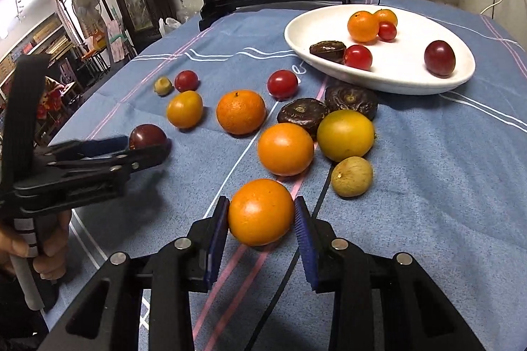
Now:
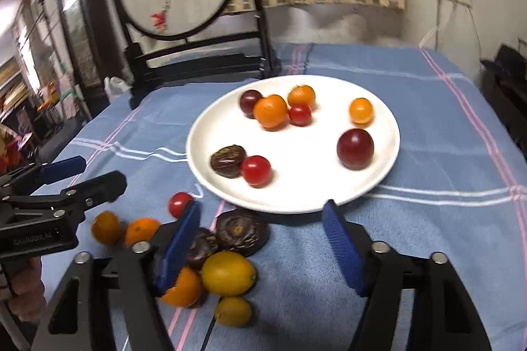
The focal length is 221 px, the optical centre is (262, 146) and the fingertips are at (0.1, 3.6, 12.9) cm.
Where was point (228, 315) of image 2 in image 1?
[354, 171]
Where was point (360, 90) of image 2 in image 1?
[437, 25]
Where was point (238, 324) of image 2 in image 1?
[358, 187]
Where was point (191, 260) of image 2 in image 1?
[303, 122]
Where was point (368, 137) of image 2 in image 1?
[451, 51]
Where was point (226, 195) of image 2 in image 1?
[332, 71]
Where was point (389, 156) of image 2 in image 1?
[467, 72]
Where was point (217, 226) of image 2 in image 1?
[327, 96]
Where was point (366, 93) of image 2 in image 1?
[442, 28]
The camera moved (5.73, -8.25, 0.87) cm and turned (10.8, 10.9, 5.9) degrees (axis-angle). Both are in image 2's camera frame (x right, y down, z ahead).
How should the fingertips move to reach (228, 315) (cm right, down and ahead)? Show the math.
Match in image 1: (354, 171)
Lens distortion: too large to triangulate
Estimated depth ≈ 11.9 cm
Right of the camera ≈ -2.4 cm
Down from the camera ≈ 11.7 cm
Offset = (right, down, depth) - fingertips = (-2.4, 11.7, 11.9) - (0.1, 3.6, 12.9) = (-2.5, 8.1, -1.0) cm
Would closing now pinch that exact spot? no
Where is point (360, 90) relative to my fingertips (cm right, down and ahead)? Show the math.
Match in image 1: (437, 25)
Lens distortion: too large to triangulate
Estimated depth ≈ 29.0 cm
Right of the camera ≈ 14.2 cm
Down from the camera ≈ -8.1 cm
Offset = (right, down, depth) - fingertips = (14.2, -8.1, 29.0) - (0.1, 3.6, 12.9) = (14.1, -11.7, 16.1) cm
Would closing now pinch that exact spot? no
